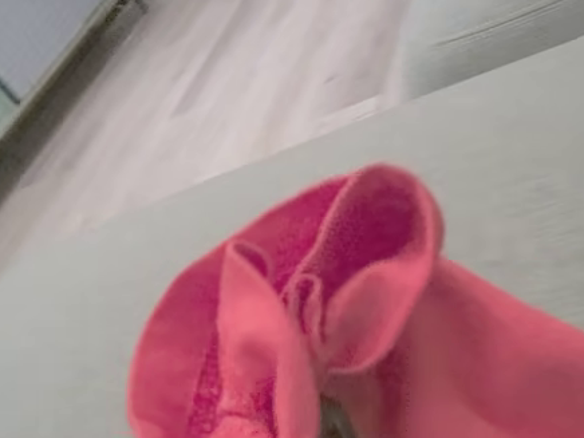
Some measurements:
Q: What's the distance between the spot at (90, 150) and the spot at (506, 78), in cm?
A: 193.7 cm
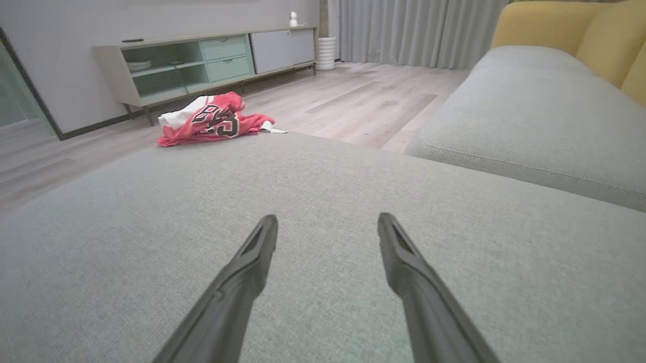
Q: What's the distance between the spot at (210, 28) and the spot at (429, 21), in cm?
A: 250.1 cm
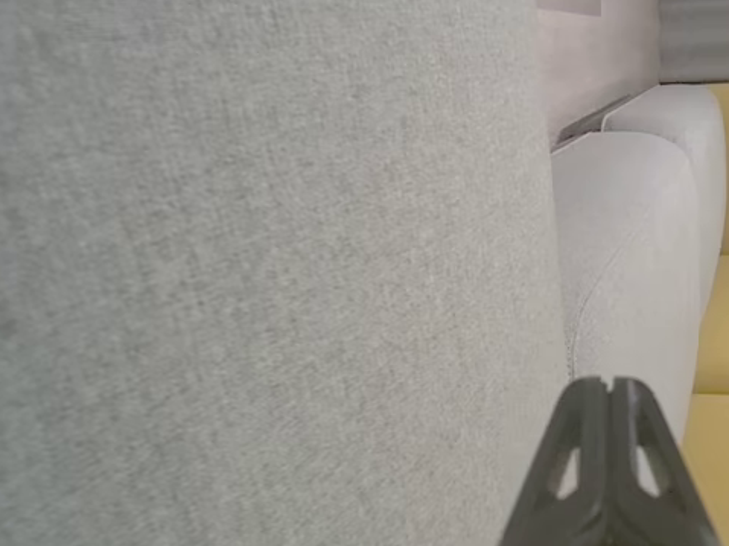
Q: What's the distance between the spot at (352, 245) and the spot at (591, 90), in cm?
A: 206.0 cm
